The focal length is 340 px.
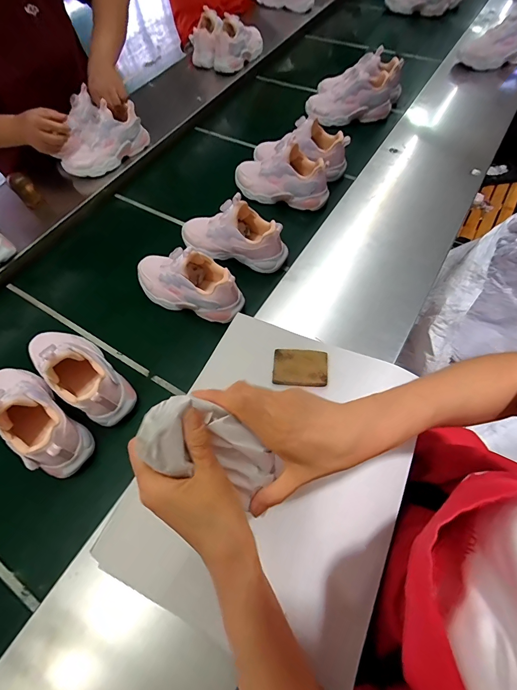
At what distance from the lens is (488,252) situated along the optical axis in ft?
2.46

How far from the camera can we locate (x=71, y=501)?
1.626 feet

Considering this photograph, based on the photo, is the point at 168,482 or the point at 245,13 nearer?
the point at 168,482

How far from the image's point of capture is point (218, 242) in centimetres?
64.6

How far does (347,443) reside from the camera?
288 mm

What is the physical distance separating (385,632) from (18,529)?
491 millimetres

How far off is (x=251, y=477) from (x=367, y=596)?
0.20 metres

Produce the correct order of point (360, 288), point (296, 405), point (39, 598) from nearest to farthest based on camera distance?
point (296, 405), point (39, 598), point (360, 288)

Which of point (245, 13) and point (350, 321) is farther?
point (245, 13)

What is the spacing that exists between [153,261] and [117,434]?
30.5 centimetres

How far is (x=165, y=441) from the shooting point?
9.76 inches

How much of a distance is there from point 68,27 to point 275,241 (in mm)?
710

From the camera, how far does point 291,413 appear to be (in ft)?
0.97

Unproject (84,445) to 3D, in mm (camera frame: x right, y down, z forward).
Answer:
(-252, 146, 489)

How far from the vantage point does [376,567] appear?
1.215 ft

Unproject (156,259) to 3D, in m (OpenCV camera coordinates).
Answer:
(-0.186, -0.156, 0.614)

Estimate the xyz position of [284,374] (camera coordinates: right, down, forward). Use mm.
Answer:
(35, 40, 453)

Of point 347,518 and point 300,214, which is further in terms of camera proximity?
point 300,214

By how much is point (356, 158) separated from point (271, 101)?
1.264 feet

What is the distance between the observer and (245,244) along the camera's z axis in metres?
0.61

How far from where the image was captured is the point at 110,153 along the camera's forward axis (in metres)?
0.78

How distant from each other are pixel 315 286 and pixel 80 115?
703 millimetres

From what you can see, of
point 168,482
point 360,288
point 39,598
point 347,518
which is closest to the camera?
point 168,482
